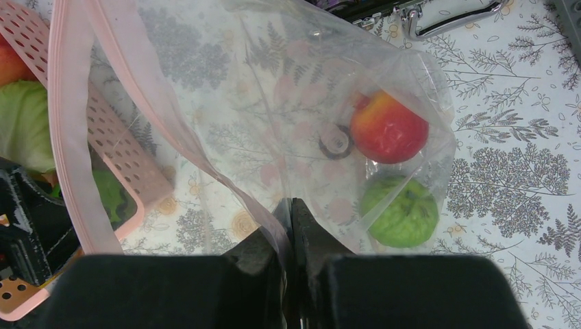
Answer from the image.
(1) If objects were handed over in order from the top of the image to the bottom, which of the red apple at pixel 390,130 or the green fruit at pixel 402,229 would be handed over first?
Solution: The red apple.
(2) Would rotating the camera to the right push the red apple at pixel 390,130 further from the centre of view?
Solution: No.
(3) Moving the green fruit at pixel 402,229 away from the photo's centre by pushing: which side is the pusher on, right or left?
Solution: Left.
